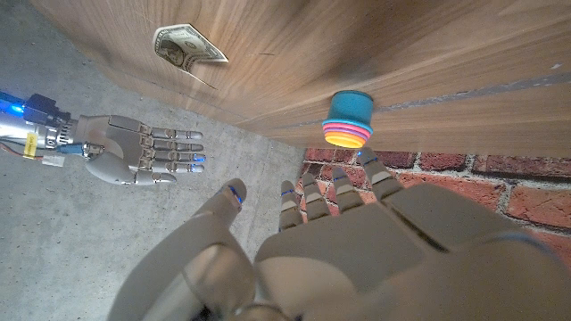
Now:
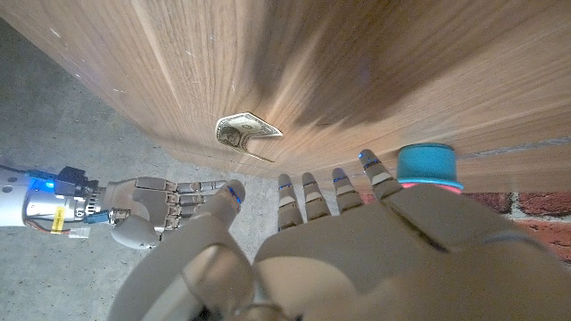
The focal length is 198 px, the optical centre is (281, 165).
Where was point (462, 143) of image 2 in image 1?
[378, 93]
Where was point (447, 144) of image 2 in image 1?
[368, 94]
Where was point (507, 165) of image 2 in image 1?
[410, 122]
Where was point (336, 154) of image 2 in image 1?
[283, 95]
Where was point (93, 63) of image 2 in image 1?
out of view
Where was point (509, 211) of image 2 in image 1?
[412, 167]
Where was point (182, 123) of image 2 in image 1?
[113, 27]
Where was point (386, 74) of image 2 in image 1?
[312, 0]
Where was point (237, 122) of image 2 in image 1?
[179, 37]
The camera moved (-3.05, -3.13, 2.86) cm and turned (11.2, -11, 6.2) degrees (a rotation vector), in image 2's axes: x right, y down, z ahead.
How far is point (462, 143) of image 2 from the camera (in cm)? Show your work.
In image 1: (378, 93)
Lens distortion: small, but non-square pixels can throw off triangulation
Estimated depth ≈ 22.6 cm
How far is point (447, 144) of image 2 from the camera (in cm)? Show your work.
In image 1: (368, 94)
Lens distortion: small
Corrected for the turn = (368, 94) rotated by (-11.2, 11, -6.2) degrees = (405, 119)
Parallax in x = 405 - 447 = -42 px
Pixels from centre = 405 - 281 = 124 px
Depth = (focal length × move right - pixels from centre × move ahead) / parallax = (198 × (-3.05) - 124 × 2.86) / (-42) = (-603.9 - 354.64) / (-42) = -958.54 / (-42) = 22.8 cm
